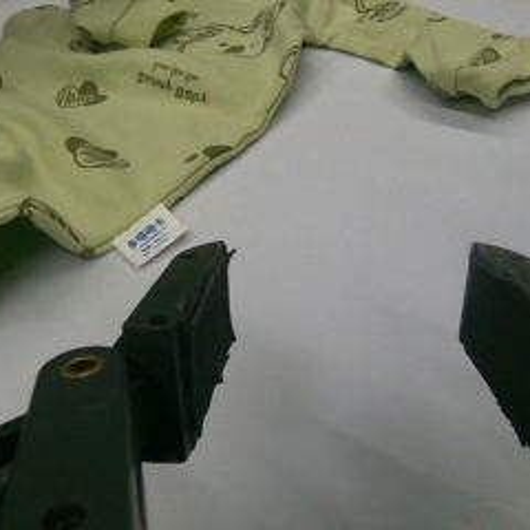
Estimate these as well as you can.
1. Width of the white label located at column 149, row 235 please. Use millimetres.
25 mm
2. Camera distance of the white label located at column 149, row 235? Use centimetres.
19 cm
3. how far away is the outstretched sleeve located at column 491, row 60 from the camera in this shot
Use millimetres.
238 mm
